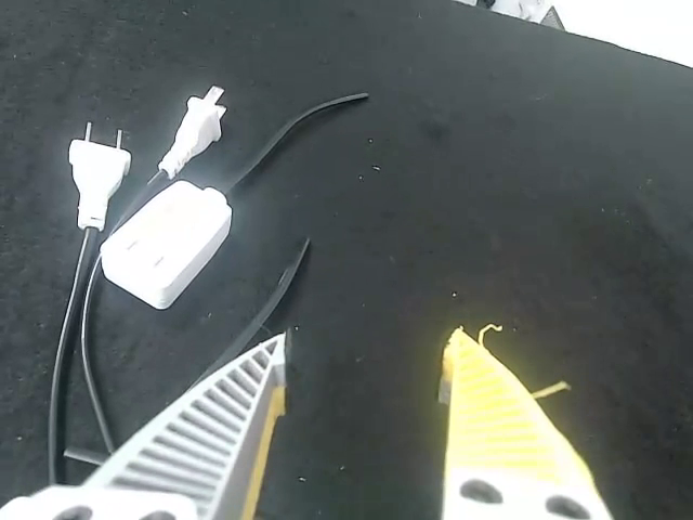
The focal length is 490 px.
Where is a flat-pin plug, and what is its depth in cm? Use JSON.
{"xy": [196, 128], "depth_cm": 22.9}
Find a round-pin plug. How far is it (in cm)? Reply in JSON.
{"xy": [97, 173], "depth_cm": 20.8}
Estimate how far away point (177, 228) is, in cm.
19.2
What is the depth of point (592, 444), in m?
0.210
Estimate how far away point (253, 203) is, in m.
0.233
